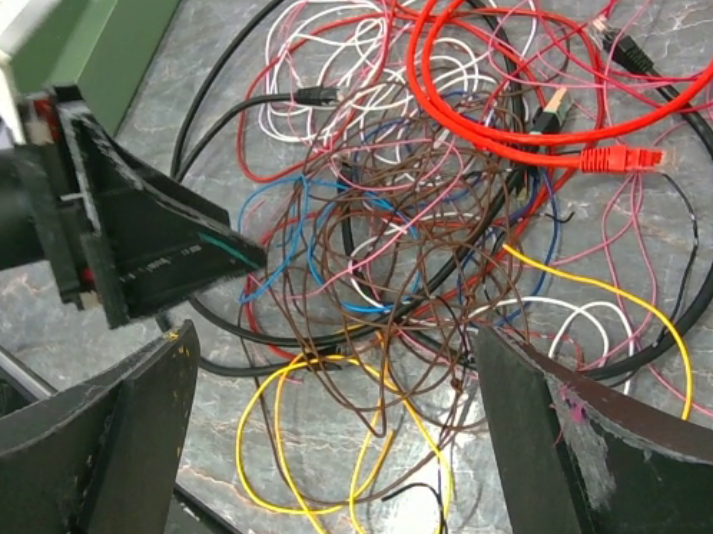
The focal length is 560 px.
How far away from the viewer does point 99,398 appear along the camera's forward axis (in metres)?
0.094

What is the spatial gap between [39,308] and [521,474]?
1.678ft

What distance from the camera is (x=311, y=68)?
450 mm

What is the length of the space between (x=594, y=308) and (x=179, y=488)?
285 mm

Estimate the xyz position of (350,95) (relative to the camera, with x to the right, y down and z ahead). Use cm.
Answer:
(-0.5, -12.6, 40.8)

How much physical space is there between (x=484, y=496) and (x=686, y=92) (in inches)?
9.15

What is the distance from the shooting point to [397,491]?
30.2cm

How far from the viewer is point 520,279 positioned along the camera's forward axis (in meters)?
0.312

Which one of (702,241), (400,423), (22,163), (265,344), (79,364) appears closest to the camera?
(22,163)

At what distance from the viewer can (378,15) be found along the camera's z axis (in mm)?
433

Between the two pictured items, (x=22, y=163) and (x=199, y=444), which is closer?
(x=22, y=163)

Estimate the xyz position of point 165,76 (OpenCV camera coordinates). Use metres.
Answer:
(-0.189, -0.188, 0.544)

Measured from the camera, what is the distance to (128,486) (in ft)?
0.328

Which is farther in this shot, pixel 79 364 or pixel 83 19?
pixel 83 19

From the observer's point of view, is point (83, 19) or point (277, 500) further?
point (83, 19)

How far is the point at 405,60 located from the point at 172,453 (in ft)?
1.054

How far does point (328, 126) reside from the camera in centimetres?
41.5

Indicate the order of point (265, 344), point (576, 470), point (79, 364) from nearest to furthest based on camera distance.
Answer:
point (576, 470)
point (265, 344)
point (79, 364)

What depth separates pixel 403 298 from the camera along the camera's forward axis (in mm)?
335

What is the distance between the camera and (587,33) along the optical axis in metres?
0.342

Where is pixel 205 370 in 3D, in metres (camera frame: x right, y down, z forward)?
(-0.106, 0.073, 0.393)

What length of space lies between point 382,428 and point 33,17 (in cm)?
25.5

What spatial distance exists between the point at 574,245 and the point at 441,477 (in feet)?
0.470
